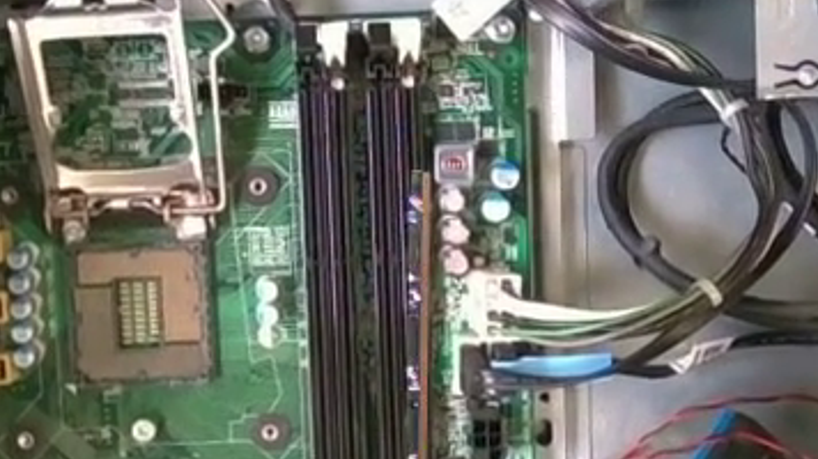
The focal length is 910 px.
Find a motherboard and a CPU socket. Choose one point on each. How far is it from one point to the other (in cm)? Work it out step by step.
Motherboard: pixel (173, 434), depth ≈ 27.6 cm
CPU socket: pixel (143, 310), depth ≈ 27.3 cm
Difference in the image plane ≈ 3.9 cm
Depth difference = 27.6 - 27.3 = 0.3 cm
Total distance = √(difference in the image plane² + depth difference²) = √(3.9² + 0.3²) = 3.9 cm
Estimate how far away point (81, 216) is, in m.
0.268
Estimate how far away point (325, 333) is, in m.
0.269
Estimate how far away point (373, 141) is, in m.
0.262
